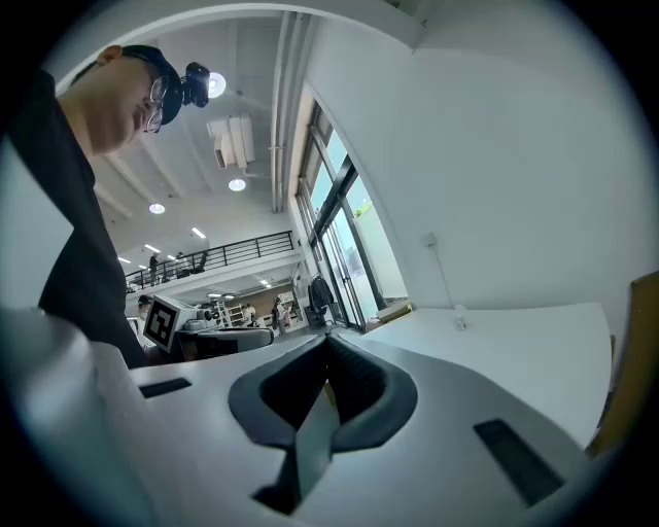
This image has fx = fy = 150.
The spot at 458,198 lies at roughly 0.710 m from the camera.
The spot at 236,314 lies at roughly 4.672 m from the camera.
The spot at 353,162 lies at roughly 1.464 m from the camera.
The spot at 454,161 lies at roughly 0.649 m from the camera.
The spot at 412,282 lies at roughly 1.205 m from the camera.
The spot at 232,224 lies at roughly 4.720 m from the camera.
